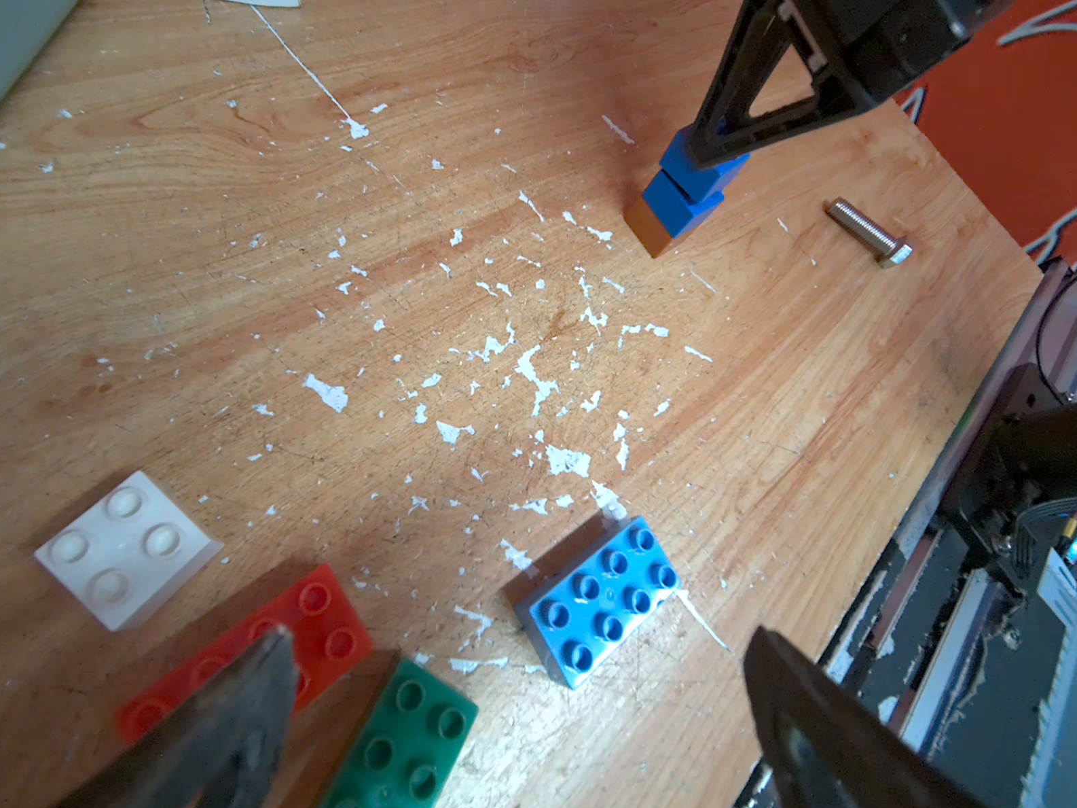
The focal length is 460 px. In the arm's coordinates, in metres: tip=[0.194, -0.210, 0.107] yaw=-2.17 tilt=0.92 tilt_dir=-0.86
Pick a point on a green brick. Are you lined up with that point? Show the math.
Green brick: at (391, 777)
Spot straight below the gripper: (436, 629)
Gap right in the picture ≈ -0.015 m
Gap up in the picture ≈ -0.038 m
Picture right, in the arm's axes = (cos(yaw), sin(yaw)) = (cos(-2.17), sin(-2.17)) = (-0.564, -0.826)
Picture up, in the arm's axes = (-sin(yaw), cos(yaw)) = (0.826, -0.564)
Move = gap right × picture right + gap up × picture up = -0.015 × (-0.564, -0.826) + (-0.038) × (0.826, -0.564) = (-0.023, 0.034) m
Goal = tip + move = (0.194, -0.210) + (-0.023, 0.034) = (0.171, -0.176) m
Distance to move = √((-0.023)² + 0.034²) = 0.041 m
Lined up (within 0.02 m)? 0.041 ≥ 0.02, so no
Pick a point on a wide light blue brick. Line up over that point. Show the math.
Wide light blue brick: at (585, 609)
Spot straight below the gripper: (436, 629)
Gap right in the picture ≈ 0.054 m
Gap up in the picture ≈ 0.006 m
Picture right, in the arm's axes = (cos(yaw), sin(yaw)) = (cos(-2.17), sin(-2.17)) = (-0.564, -0.826)
Picture up, in the arm's axes = (-sin(yaw), cos(yaw)) = (0.826, -0.564)
Move = gap right × picture right + gap up × picture up = 0.054 × (-0.564, -0.826) + 0.006 × (0.826, -0.564) = (-0.025, -0.048) m
Goal = tip + move = (0.194, -0.210) + (-0.025, -0.048) = (0.169, -0.258) m
Distance to move = √((-0.025)² + (-0.048)²) = 0.054 m
Lined up to begin with (within 0.02 m)? 0.054 ≥ 0.02, so no
